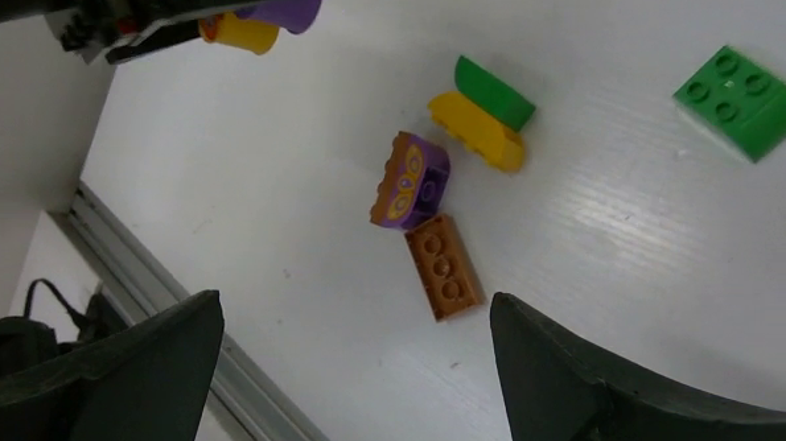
Query: Left/right offset of the purple lego seen at column 418, row 169 with respect to the end effector, in millimetres?
Result: right 32 millimeters
Query: Left/right offset of the yellow lego seen at column 485, row 136 with respect to the end effector, in millimetres?
Result: right 69 millimeters
Query: Left/right offset of the green square brick seen at column 737, row 97 with respect to the end effector, in millimetres?
Result: right 174 millimeters
Query: Given the gripper's current pointing direction, how far ahead of the fingertips is the yellow lego seen at column 485, row 136, in millimetres?
Result: roughly 157 millimeters
